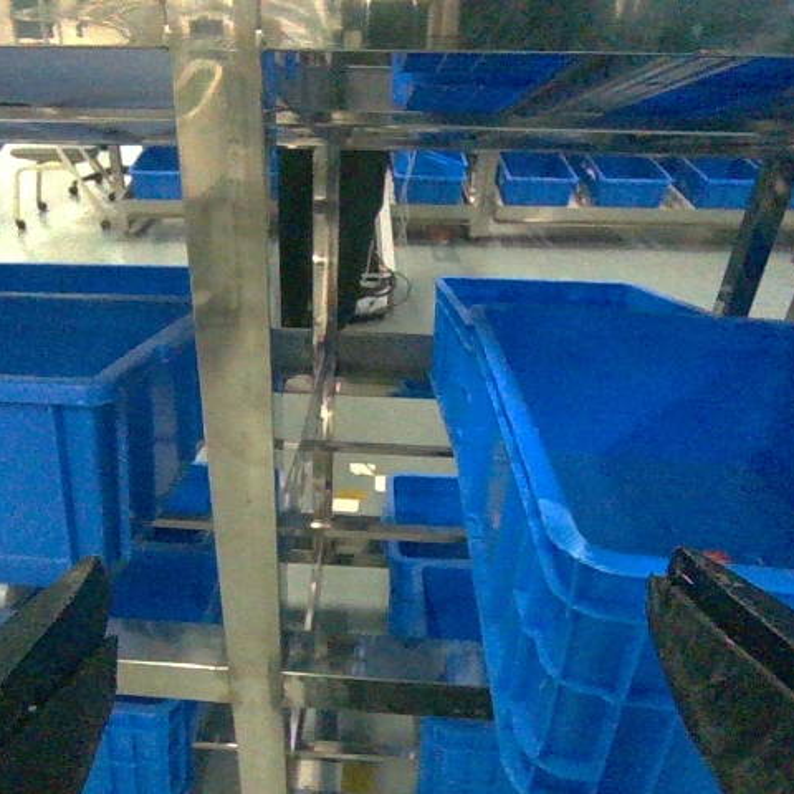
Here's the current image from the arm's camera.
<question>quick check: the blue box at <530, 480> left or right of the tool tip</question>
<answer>Right.</answer>
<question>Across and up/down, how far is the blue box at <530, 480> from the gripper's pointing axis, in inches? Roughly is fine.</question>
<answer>Right: 4 inches, down: 5 inches.</answer>
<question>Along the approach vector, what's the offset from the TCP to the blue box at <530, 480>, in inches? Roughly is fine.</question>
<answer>8 inches.</answer>
